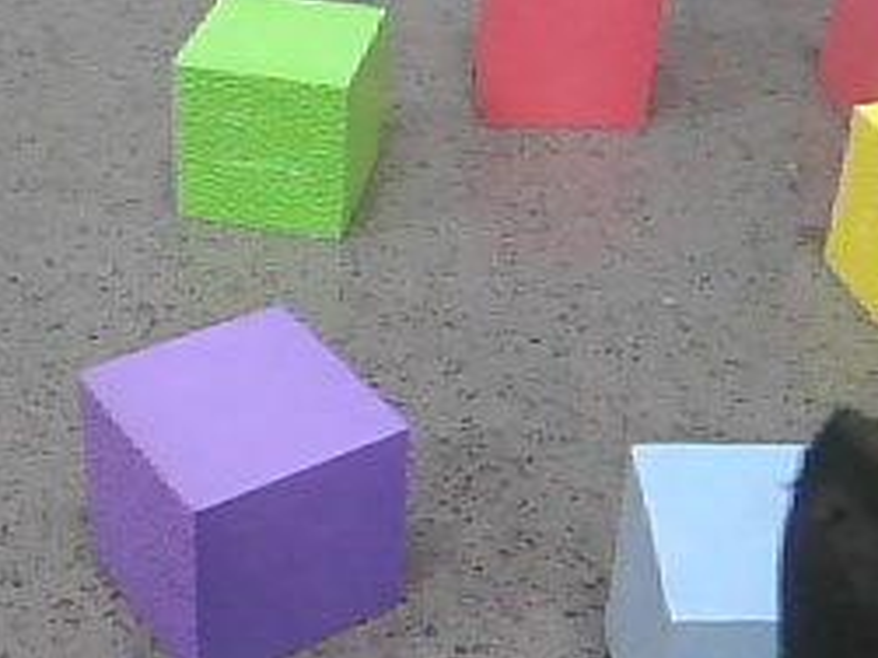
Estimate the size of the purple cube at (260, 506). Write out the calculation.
Real size ≈ 8.2 cm
Edge pixels: (184, 338), (320, 638)
Size in pixels = √((320 - 184)² + (638 - 338)²) = 329 px
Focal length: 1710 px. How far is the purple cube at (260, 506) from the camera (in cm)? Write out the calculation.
Depth = focal length · real size / size in pixels = 1710 · 8.2 / 329 = 42.6 cm
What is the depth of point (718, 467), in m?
0.397
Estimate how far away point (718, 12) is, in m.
0.744
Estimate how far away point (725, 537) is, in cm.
37.7
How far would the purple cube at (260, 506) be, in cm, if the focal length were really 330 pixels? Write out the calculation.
Depth = focal length · real size / size in pixels = 330 · 8.2 / 329 = 8.2 cm
